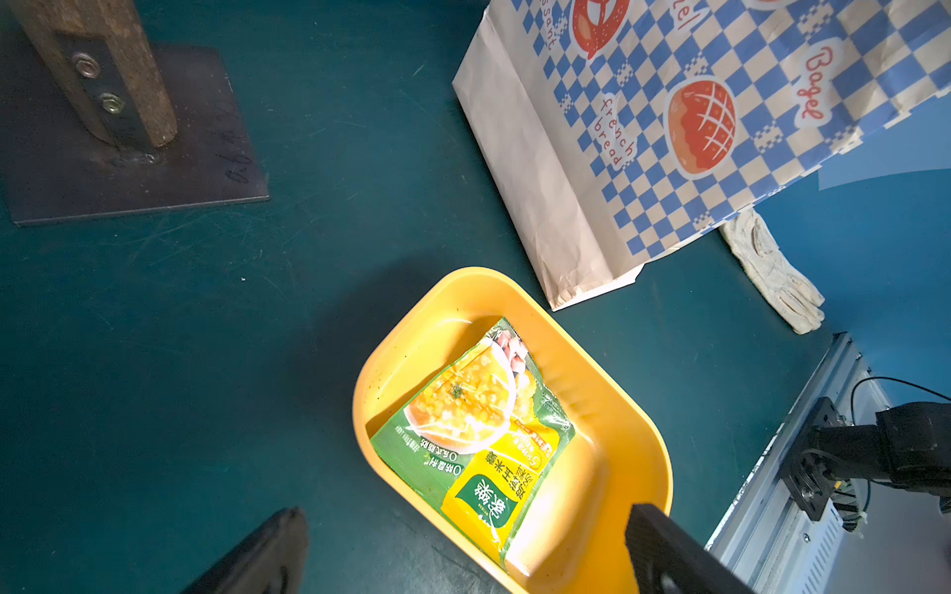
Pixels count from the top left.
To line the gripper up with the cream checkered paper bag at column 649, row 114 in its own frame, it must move 3.9 inches up.
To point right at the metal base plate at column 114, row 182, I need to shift 9.6 inches to the left and 2.4 inches up.
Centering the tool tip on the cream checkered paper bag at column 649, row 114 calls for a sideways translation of 5.1 inches to the right.
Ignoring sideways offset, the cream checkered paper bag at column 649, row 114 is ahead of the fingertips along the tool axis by 8.3 inches.
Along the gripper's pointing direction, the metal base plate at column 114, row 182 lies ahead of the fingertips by 7.0 inches.
